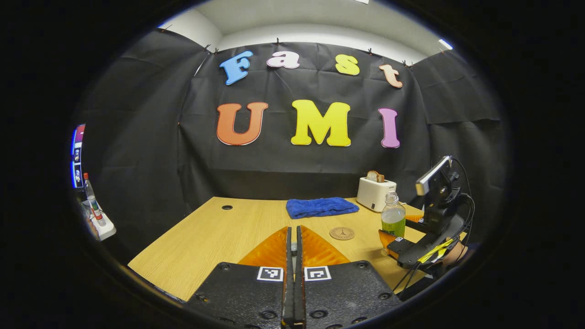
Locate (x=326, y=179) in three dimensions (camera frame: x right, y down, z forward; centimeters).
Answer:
(17.9, 7.1, 76.8)

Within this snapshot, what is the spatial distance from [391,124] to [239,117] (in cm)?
92.8

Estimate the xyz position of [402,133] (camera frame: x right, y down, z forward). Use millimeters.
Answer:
(718, -260, 734)

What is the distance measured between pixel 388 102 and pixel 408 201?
77.9cm

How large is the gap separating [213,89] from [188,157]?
0.514 meters

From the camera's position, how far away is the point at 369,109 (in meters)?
0.748

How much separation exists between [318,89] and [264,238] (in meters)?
0.888

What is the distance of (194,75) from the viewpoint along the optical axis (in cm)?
65.9

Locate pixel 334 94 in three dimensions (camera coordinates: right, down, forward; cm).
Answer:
(25.3, -50.5, 75.2)

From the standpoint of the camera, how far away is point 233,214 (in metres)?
0.557

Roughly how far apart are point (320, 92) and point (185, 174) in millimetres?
977

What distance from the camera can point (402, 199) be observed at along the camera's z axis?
0.767 meters

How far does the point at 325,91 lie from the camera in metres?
0.750

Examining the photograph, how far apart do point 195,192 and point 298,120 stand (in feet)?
2.499

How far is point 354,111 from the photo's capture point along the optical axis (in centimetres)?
75.2

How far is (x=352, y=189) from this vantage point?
781mm

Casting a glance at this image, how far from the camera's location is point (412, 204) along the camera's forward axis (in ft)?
2.468

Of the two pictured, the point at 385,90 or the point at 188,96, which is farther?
the point at 385,90

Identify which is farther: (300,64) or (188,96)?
(300,64)

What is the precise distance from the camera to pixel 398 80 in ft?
2.353
